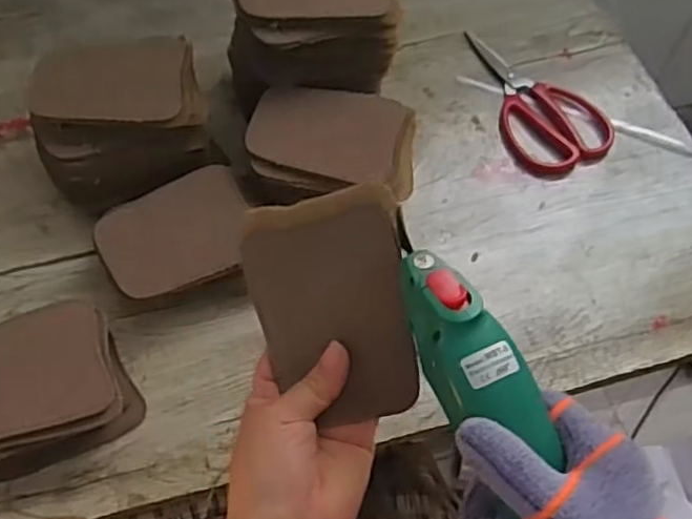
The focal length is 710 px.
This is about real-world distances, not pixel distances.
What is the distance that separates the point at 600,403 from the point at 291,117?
0.830 m

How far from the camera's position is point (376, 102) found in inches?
23.91

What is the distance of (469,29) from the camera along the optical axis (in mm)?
776

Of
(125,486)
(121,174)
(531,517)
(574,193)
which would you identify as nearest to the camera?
(531,517)

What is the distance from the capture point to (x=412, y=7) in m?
0.793

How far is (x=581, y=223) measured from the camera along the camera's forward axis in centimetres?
64.3

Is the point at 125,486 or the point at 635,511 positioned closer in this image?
the point at 635,511

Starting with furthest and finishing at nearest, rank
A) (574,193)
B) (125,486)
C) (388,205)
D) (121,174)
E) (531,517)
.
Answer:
(574,193)
(121,174)
(125,486)
(388,205)
(531,517)

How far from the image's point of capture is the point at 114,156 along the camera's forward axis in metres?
0.570

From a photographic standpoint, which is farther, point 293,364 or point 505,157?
point 505,157

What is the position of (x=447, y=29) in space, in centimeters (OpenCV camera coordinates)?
(10.8, -24.2, 78.0)

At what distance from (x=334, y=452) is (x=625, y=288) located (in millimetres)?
340

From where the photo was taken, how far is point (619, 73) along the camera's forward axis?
758 mm

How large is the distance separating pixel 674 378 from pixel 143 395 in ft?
3.145

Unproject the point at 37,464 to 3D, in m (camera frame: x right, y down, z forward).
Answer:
(-0.218, 0.145, 0.488)

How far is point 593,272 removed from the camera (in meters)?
0.615

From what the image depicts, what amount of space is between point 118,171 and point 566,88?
1.510ft

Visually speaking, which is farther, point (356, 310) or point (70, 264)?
point (70, 264)

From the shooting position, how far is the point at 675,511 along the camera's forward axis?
3.308ft

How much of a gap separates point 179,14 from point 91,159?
281mm

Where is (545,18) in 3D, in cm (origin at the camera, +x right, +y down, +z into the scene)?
(21.8, -26.1, 80.4)

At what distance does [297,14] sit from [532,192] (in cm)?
26.1

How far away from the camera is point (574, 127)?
0.703m
